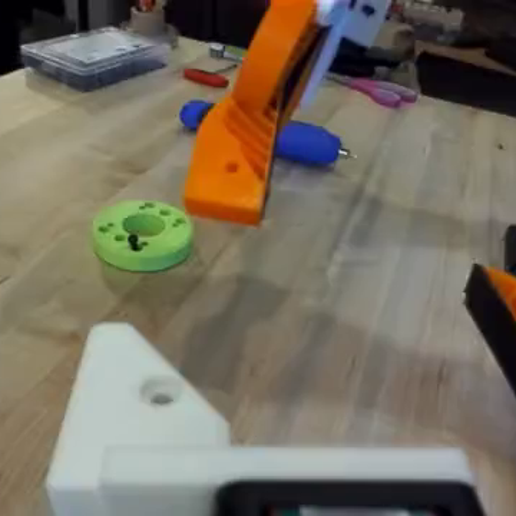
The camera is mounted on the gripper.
Q: From the camera's point of view, which is nearer: the green disc or the blue screwdriver?
A: the green disc
B: the blue screwdriver
A: A: the green disc
Q: the green disc, width
A: 4.8 centimeters
B: 8.5 centimeters
A: B: 8.5 centimeters
Q: Could you tell me how far apart the green disc at pixel <142, 228> and the blue screwdriver at pixel <308, 145> really are?
A: 15.6 centimeters
B: 24.1 centimeters
A: B: 24.1 centimeters
